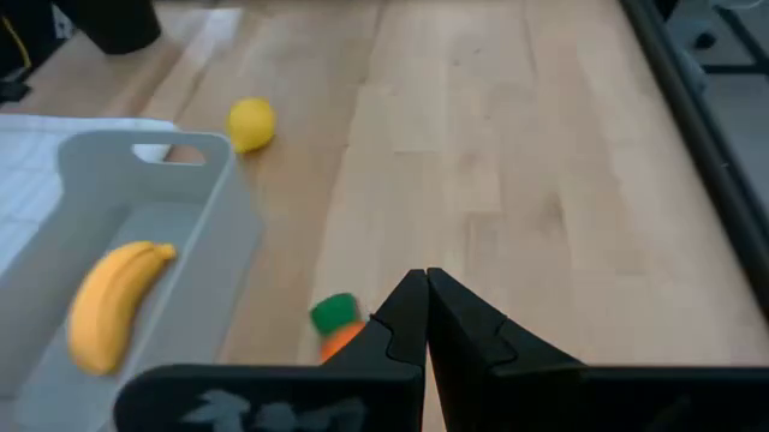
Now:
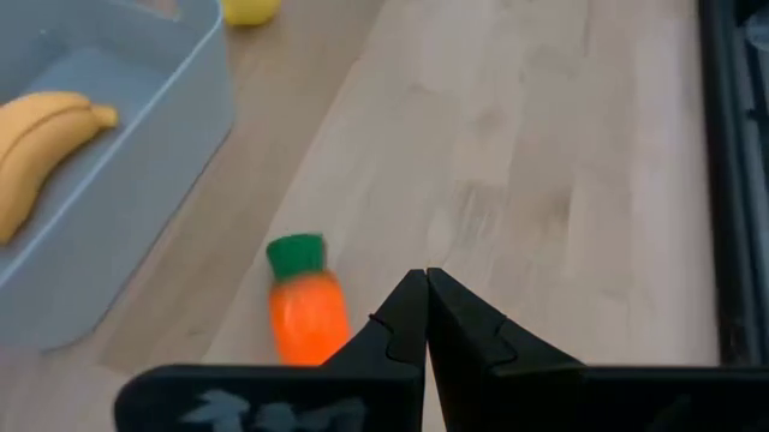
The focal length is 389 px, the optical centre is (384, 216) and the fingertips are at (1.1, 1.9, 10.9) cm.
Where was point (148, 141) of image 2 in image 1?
[201, 256]
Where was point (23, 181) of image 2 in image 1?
[119, 315]
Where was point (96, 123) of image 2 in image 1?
[161, 257]
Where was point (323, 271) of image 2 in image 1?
[360, 320]
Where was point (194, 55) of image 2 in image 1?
[219, 184]
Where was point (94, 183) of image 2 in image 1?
[171, 296]
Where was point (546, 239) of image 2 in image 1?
[548, 242]
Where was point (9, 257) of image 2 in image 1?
[117, 379]
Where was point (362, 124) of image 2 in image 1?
[363, 195]
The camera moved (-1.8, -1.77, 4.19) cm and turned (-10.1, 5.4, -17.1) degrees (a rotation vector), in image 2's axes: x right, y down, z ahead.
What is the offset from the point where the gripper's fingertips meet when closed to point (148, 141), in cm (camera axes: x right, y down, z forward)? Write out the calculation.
In image 1: (201, 256)
Lens distortion: small
Without the rotation = (201, 256) rotated by (10.1, -5.4, 17.1) degrees = (159, 124)
Disparity in y = 124 - 141 = -17 px
Pixels from centre = 124 - 216 = -92 px
Depth = (focal length * move down - pixels from centre * move ahead) / disparity = (389 * (-1.77) - (-92) * 4.19) / (-17) = (-688.53 - (-385.48)) / (-17) = -303.05 / (-17) = 17.8 cm
Right of the camera = (x - centre x) * depth / focal length = (148 - 384) * 17.8 / 389 = -10.8 cm
Down from the camera = (y - centre y) * depth / focal length = (141 - 216) * 17.8 / 389 = -3.4 cm
Offset = (right, down, depth) - fingertips = (-10.8, -3.4, 17.8) - (1.1, 1.9, 10.9) = (-11.9, -5.3, 6.9) cm
Between the fingers? no
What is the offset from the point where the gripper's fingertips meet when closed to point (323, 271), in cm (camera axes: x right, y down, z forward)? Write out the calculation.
In image 1: (360, 320)
Lens distortion: small
Without the rotation = (360, 320) rotated by (10.1, -5.4, 17.1) degrees = (305, 234)
Disparity in y = 234 - 271 = -37 px
Pixels from centre = 234 - 216 = 18 px
Depth = (focal length * move down - pixels from centre * move ahead) / disparity = (389 * (-1.77) - 18 * 4.19) / (-37) = (-688.53 - 75.42) / (-37) = -763.95 / (-37) = 20.6 cm
Right of the camera = (x - centre x) * depth / focal length = (323 - 384) * 20.6 / 389 = -3.2 cm
Down from the camera = (y - centre y) * depth / focal length = (271 - 216) * 20.6 / 389 = 2.9 cm
Offset = (right, down, depth) - fingertips = (-3.2, 2.9, 20.6) - (1.1, 1.9, 10.9) = (-4.3, 1.0, 9.7) cm
Between the fingers? no
